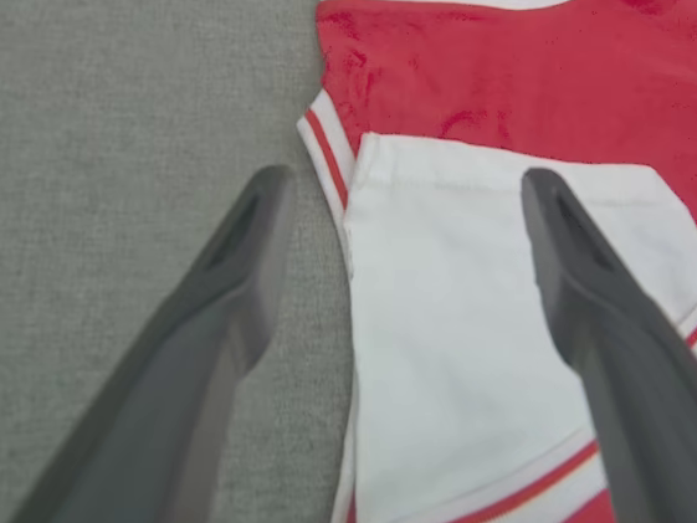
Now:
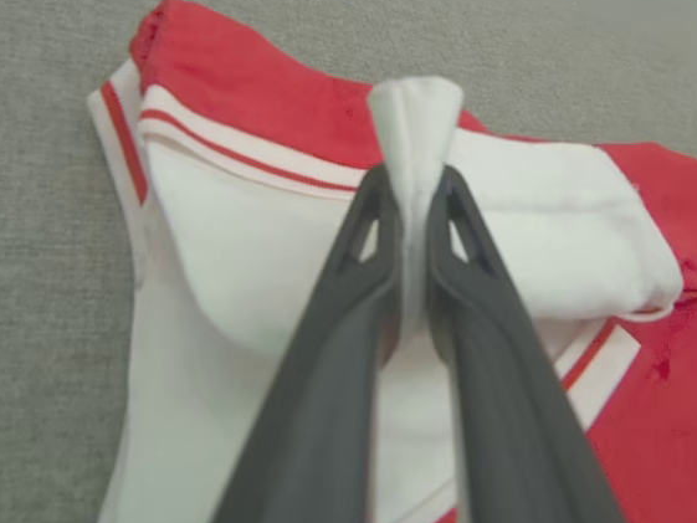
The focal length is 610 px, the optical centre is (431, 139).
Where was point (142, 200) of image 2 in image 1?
[343, 204]
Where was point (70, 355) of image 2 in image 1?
[311, 326]
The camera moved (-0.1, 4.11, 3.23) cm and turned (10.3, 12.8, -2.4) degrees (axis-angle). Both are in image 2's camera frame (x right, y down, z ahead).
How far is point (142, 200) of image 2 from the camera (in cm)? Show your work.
Match in image 1: (343, 204)
Lens distortion: small
With the camera's turn undone = (343, 204) rotated by (-10.3, -12.8, 2.4) degrees = (185, 319)
Disparity in y = 319 - 200 = 119 px
Pixels from centre = 319 - 139 = 180 px
Depth = (focal length * move down - pixels from centre * move ahead) / disparity = (610 * 4.11 - 180 * 3.23) / 119 = (2507.1 - 581.4) / 119 = 1925.7 / 119 = 16.2 cm
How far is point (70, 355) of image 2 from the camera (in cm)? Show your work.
Match in image 1: (311, 326)
Lens distortion: too large to triangulate
Depth by eye ~ 13.4 cm
